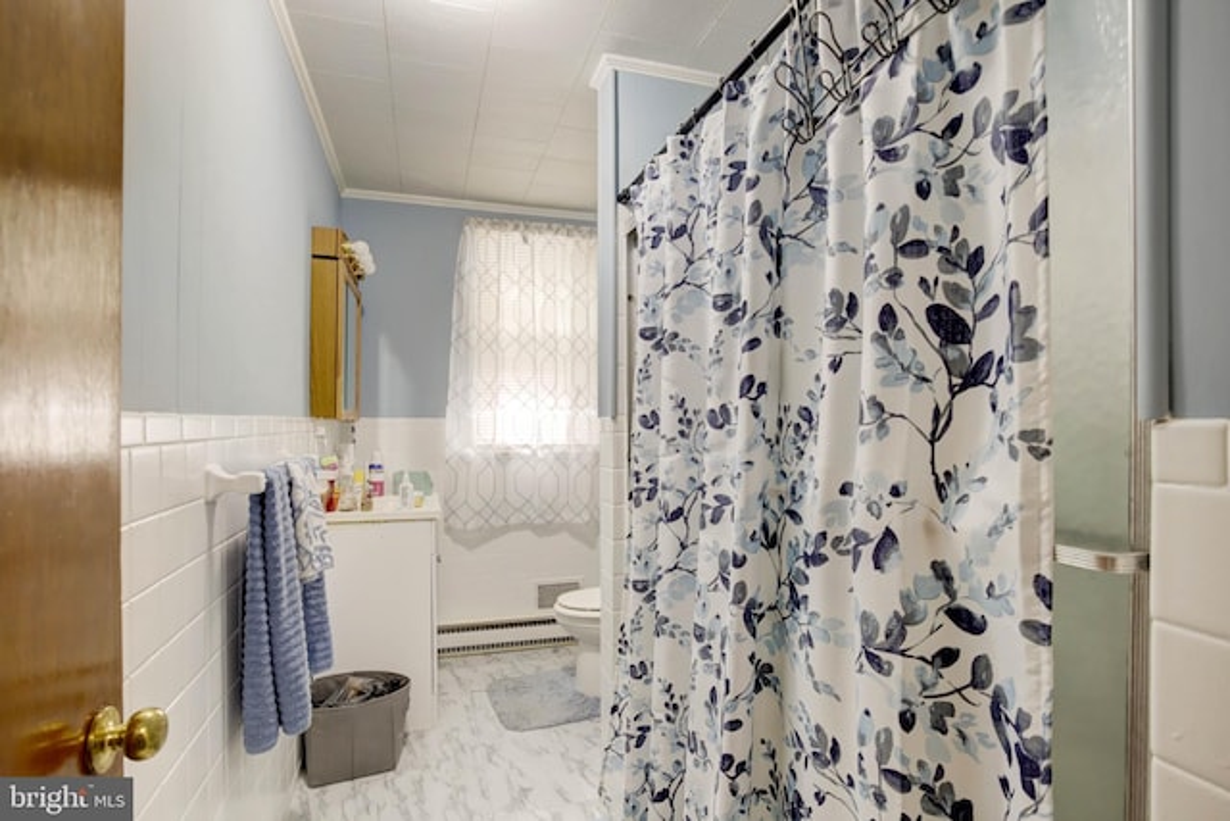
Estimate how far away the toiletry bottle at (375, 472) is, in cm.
299.4
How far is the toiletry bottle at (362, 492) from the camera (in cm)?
268.2
